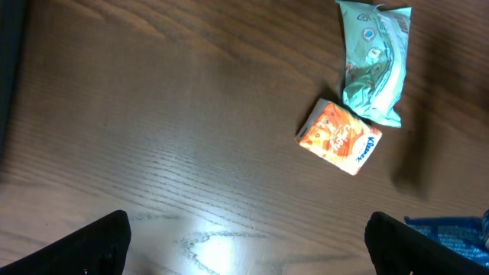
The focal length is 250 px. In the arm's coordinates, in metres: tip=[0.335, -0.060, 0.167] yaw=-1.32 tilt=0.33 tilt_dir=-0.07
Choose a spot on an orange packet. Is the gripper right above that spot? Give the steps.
Orange packet: pixel (335, 134)
Going straight down, the gripper lands at: (228, 146)
Error right in the image ≈ 0.104 m
Error up in the image ≈ 0.017 m
Image right, in the arm's axes = (cos(yaw), sin(yaw)) = (cos(-1.32), sin(-1.32)) = (0.248, -0.969)
Image up, in the arm's axes = (-sin(yaw), cos(yaw)) = (0.969, 0.248)
Move = error right * image right + error up * image up = 0.104 * (0.248, -0.969) + 0.017 * (0.969, 0.248) = (0.042, -0.097) m
Goal = tip + move = (0.335, -0.060) + (0.042, -0.097) = (0.377, -0.157) m
Distance to move = sqrt(0.042^2 + (-0.097)^2) = 0.106 m
Lined up (within 0.02 m)? 0.106 >= 0.02, so no
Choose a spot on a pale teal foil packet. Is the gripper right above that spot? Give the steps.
Pale teal foil packet: pixel (376, 27)
Going straight down, the gripper lands at: (228, 146)
Error right in the image ≈ 0.136 m
Error up in the image ≈ 0.118 m
Image right, in the arm's axes = (cos(yaw), sin(yaw)) = (cos(-1.32), sin(-1.32)) = (0.248, -0.969)
Image up, in the arm's axes = (-sin(yaw), cos(yaw)) = (0.969, 0.248)
Move = error right * image right + error up * image up = 0.136 * (0.248, -0.969) + 0.118 * (0.969, 0.248) = (0.148, -0.103) m
Goal = tip + move = (0.335, -0.060) + (0.148, -0.103) = (0.483, -0.163) m
Distance to move = sqrt(0.148^2 + (-0.103)^2) = 0.180 m
Lined up (within 0.02 m)? 0.180 >= 0.02, so no
